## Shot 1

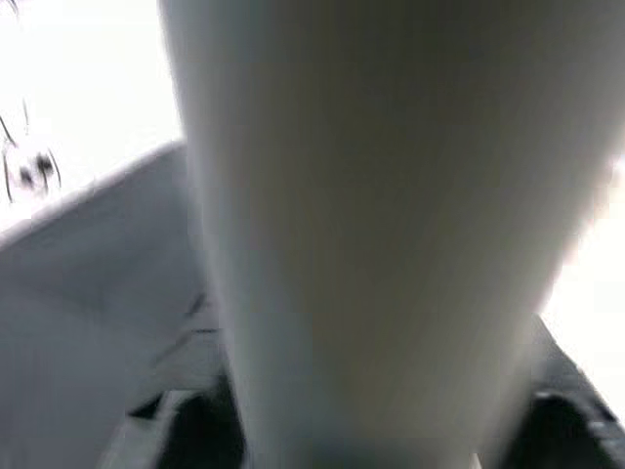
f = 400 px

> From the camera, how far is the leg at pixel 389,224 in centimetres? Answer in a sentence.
The camera is separated from the leg at pixel 389,224 by 4.4 centimeters.
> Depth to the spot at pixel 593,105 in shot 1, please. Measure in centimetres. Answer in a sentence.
The distance from the camera to the spot at pixel 593,105 in shot 1 is 4.2 centimeters.
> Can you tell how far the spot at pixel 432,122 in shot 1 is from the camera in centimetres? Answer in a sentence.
Judging by eye, the spot at pixel 432,122 in shot 1 is 4.0 centimeters from the camera.
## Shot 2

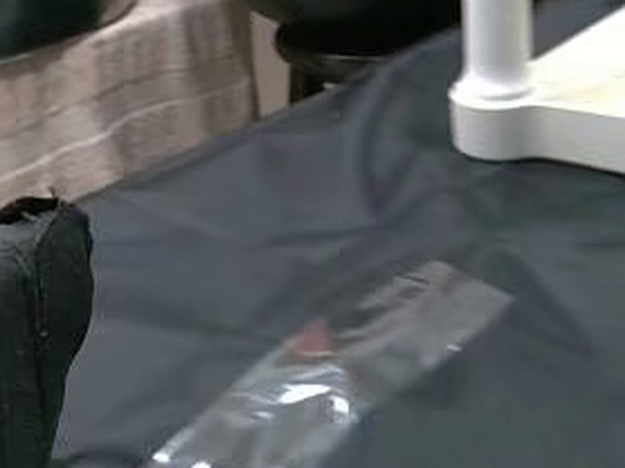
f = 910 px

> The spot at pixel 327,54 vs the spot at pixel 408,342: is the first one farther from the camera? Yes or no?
Yes
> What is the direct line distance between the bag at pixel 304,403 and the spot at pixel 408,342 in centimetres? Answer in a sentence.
Measured in 3D, the distance from the bag at pixel 304,403 to the spot at pixel 408,342 is 5.4 centimeters.
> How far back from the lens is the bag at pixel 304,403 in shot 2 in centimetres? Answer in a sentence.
From the lens, the bag at pixel 304,403 in shot 2 is about 34.4 centimeters away.
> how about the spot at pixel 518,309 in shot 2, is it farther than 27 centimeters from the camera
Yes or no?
Yes
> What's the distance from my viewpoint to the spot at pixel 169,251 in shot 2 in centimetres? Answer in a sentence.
The z-distance from the camera to the spot at pixel 169,251 in shot 2 is 46.1 centimeters.
